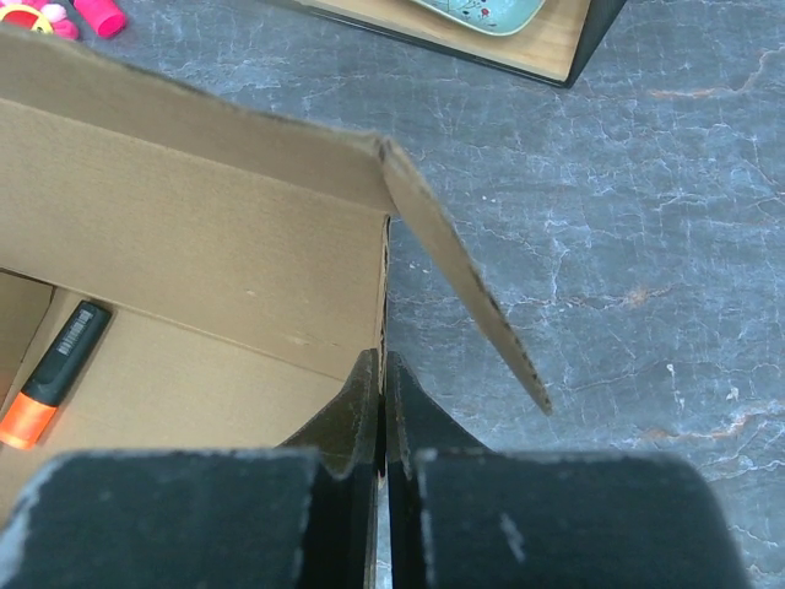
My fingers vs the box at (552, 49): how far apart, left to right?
Roughly 131 millimetres right.
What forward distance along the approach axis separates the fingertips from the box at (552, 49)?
The box at (552, 49) is 305 millimetres ahead.
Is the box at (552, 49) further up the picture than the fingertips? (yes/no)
Yes.
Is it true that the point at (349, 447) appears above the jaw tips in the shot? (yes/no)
No.
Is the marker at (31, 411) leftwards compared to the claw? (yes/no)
Yes.
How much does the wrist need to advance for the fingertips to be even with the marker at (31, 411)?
I'd say 70 millimetres.
